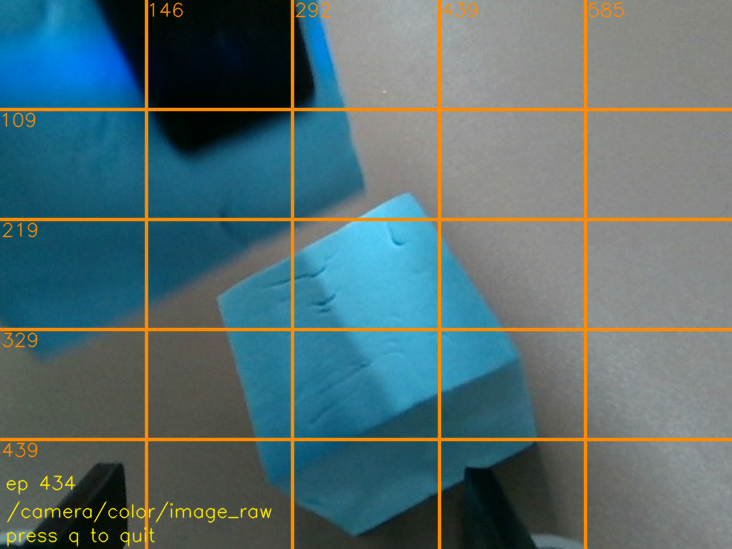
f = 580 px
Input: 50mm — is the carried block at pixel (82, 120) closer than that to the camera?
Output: No
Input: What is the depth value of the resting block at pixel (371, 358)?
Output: About 135mm from the camera.
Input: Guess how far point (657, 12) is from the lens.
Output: The depth is 261mm.
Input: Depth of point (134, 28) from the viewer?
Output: About 95mm from the camera.
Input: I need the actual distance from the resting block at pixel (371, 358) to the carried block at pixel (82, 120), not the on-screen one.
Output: approx 79mm
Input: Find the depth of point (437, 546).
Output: Roughly 165mm.
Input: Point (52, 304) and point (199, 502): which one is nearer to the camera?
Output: Point (52, 304) is nearer the lens.
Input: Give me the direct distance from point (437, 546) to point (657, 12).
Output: approx 244mm
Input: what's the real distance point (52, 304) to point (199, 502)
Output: 97mm
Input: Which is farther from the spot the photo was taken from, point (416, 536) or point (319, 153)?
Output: I think point (416, 536).
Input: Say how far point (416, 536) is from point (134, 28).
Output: approx 149mm
